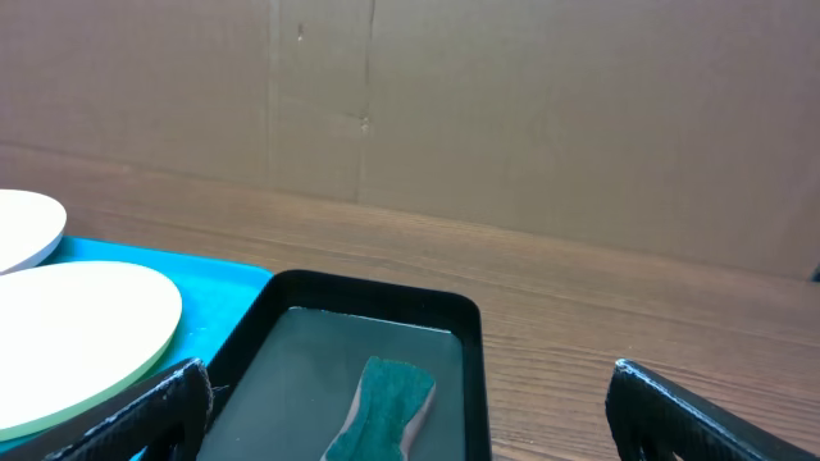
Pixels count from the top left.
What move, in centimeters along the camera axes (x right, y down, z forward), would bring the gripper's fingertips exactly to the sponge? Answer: [-0.6, 7.6, 19.6]
